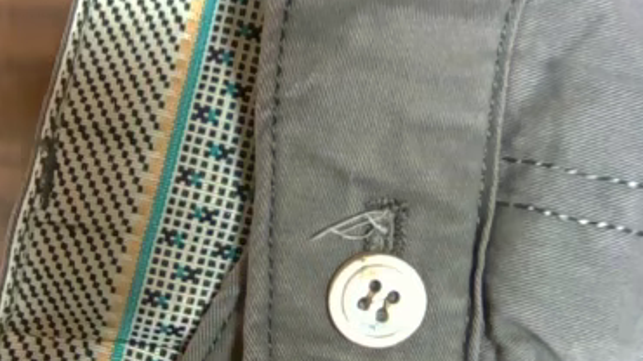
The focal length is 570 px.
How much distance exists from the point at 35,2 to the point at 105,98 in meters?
0.019

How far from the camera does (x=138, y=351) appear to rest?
0.087 meters

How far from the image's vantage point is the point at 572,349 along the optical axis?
0.319 feet

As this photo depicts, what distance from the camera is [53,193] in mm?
86

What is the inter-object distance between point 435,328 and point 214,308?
0.036m

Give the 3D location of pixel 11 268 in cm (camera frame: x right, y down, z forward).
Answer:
(-5.0, 1.4, 8.5)

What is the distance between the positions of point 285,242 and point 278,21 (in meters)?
0.035

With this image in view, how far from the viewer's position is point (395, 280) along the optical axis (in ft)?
0.300

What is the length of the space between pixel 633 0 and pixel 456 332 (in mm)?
62

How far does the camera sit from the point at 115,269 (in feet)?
0.284

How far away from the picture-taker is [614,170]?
0.327 feet

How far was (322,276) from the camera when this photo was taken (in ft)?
0.297

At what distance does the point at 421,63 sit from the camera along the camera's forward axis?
0.095 metres

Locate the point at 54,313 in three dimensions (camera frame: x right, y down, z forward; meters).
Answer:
(-0.043, 0.021, 0.085)
